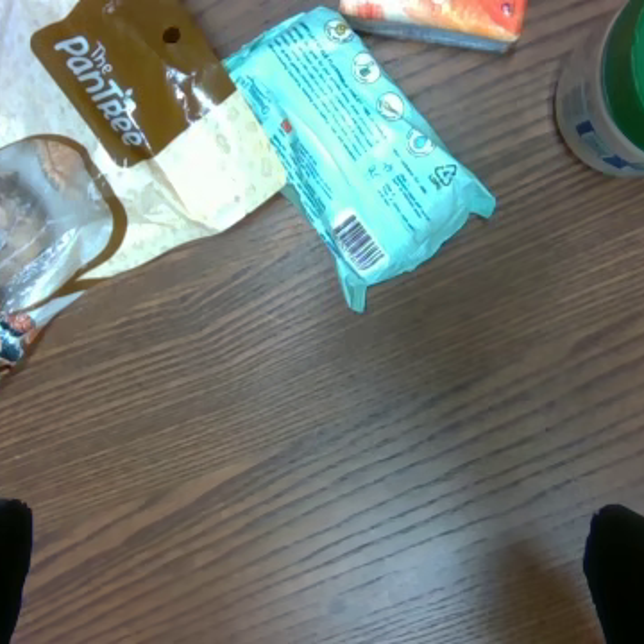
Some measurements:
(1) From the wrist camera's point of view, how high or low is the packet at column 385, row 195 relative to the gripper's aim (metres)? Format: JSON Count down as positive.
Solution: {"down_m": -0.015}
(2) How far must the end effector move forward until its tips are level with the packet at column 385, row 195 (metres)? Format: JSON
Solution: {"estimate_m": 0.179}
(3) Along the approach direction, how far is the barcode label at column 358, row 244 past the fingertips (metres)? Format: JSON
Solution: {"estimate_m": 0.178}
(4) how far sideways is the barcode label at column 358, row 244 from the tool tip
(Unit: metres) Format: JSON Positive means right.
Solution: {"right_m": 0.020}
(5) Do we move right or left to line up with the packet at column 385, row 195? Format: JSON
Solution: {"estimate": "right"}
